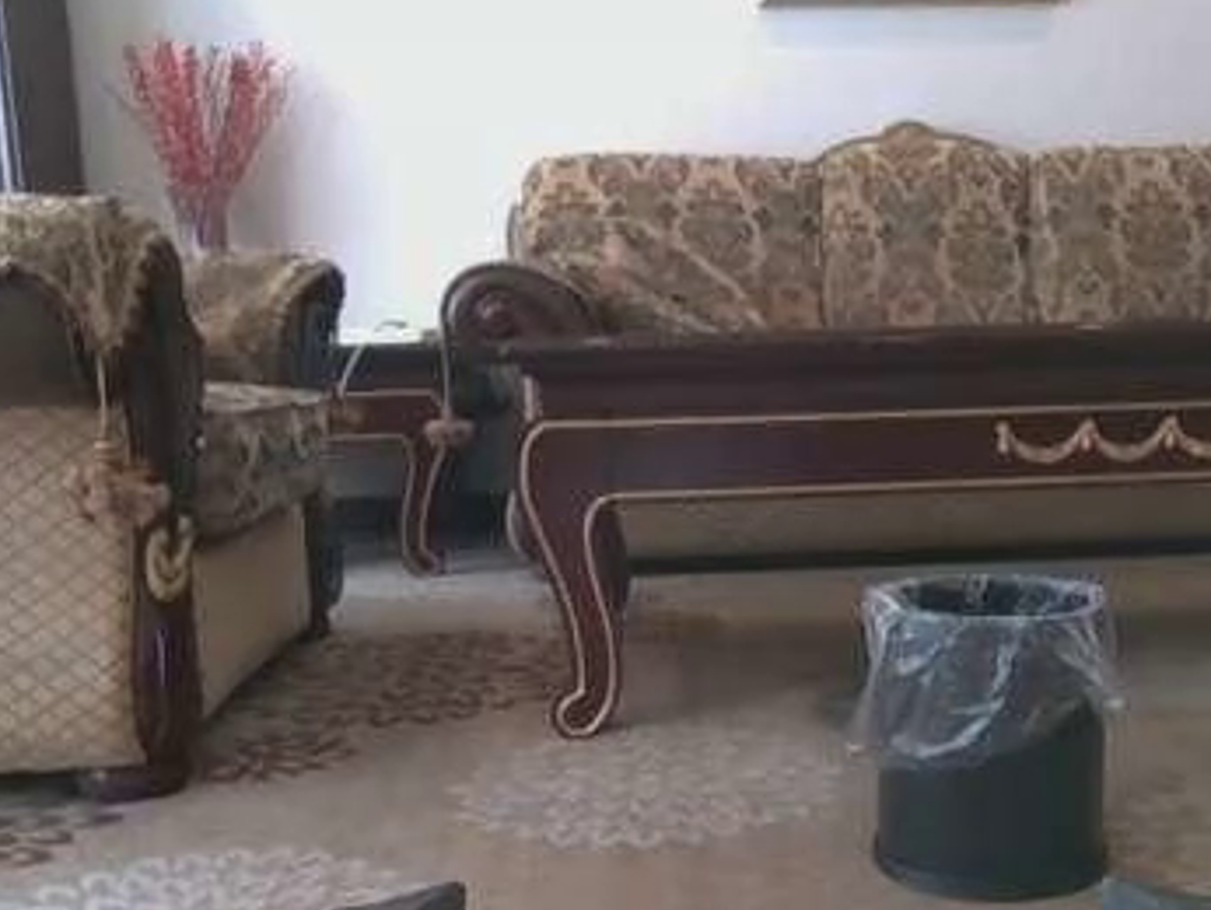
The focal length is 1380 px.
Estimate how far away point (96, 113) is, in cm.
355.2
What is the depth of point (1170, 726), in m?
1.764
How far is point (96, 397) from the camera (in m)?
1.412
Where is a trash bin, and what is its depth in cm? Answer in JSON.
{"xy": [985, 705], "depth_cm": 122.0}
